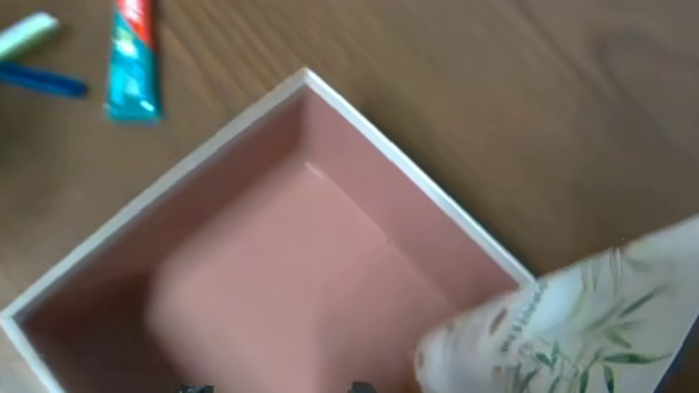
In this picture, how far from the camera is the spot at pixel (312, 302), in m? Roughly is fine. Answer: I'd say 0.35m.
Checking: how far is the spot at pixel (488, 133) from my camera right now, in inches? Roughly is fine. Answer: Maybe 16in.
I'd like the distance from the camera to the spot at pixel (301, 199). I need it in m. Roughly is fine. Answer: Close to 0.38m.
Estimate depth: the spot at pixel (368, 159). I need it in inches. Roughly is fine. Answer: About 12in.
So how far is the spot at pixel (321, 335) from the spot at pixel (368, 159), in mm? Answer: It comes to 109mm.
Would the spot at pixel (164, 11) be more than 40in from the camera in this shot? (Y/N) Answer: N
